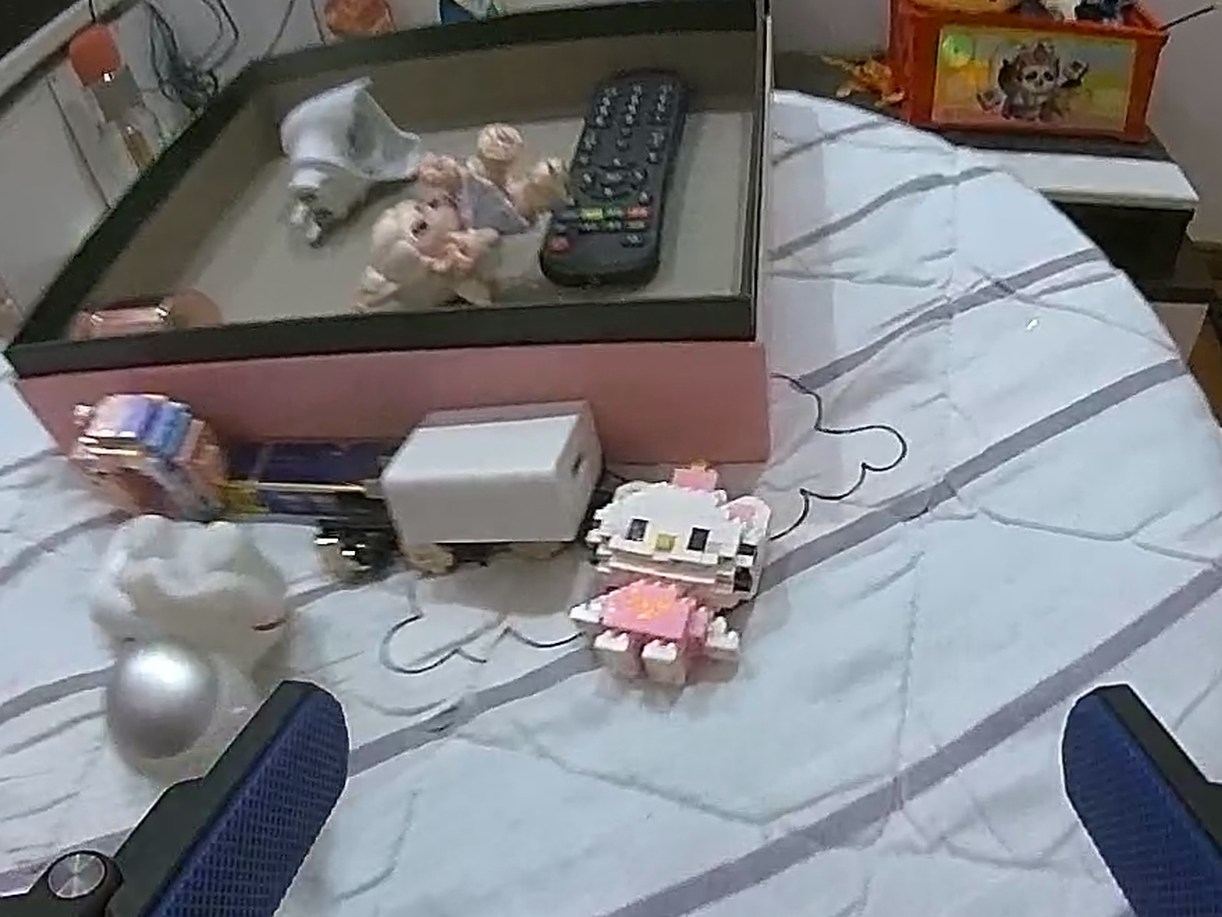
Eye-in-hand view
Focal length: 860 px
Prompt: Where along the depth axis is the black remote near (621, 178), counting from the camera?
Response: 33.1 cm.

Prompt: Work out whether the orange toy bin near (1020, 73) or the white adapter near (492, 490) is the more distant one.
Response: The orange toy bin.

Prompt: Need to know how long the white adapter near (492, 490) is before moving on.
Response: 6.1 cm.

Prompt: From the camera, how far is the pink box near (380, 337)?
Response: 22.9 cm.

